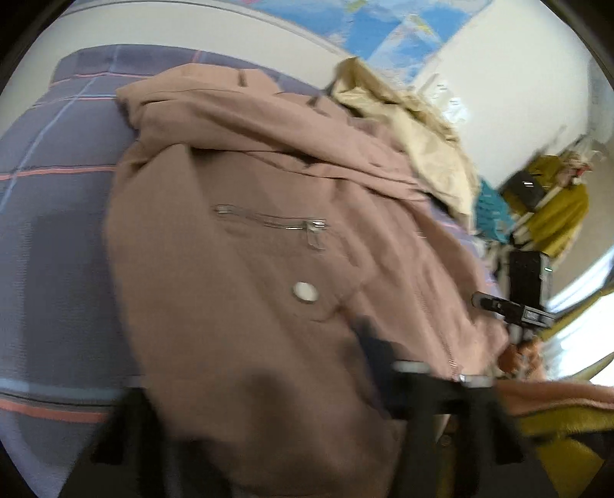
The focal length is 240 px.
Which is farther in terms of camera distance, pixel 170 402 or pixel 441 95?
pixel 441 95

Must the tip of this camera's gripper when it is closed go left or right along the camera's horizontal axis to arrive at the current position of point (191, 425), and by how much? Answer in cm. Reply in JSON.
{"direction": "left", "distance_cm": 4.2}

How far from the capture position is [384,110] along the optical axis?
1.294 ft

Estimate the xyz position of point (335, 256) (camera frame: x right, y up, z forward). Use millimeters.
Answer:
(21, 6, 170)

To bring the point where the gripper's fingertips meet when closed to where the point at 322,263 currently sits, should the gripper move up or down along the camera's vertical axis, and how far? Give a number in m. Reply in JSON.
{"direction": "up", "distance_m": 0.036}

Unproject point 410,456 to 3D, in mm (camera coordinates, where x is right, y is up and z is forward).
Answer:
(28, -52, 44)

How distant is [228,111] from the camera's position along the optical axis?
0.523 ft

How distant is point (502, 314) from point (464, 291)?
81 millimetres

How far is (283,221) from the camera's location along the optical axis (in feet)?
0.536

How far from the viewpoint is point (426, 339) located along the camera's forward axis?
0.512 feet

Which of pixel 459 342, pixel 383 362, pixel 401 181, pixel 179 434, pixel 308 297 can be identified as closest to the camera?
pixel 179 434

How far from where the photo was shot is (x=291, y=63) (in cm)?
35.7

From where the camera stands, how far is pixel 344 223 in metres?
0.201

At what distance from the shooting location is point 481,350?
20.8 centimetres

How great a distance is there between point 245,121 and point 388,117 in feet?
1.200

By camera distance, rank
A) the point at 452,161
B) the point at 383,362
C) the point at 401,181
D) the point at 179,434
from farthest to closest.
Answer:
the point at 452,161 > the point at 401,181 > the point at 383,362 > the point at 179,434

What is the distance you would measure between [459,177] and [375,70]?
308 millimetres

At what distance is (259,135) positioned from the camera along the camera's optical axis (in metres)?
0.182

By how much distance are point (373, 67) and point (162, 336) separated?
56.8cm

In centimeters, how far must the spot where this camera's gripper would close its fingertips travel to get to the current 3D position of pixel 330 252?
6.1

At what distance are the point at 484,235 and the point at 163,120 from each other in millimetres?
1024

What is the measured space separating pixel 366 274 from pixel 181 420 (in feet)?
0.498

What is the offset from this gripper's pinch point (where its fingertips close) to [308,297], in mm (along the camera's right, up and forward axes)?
(1, 16, 7)

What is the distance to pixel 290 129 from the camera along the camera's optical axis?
0.196 m

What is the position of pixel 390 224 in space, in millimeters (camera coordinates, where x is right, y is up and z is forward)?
(87, 43, 235)

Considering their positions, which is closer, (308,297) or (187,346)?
(187,346)
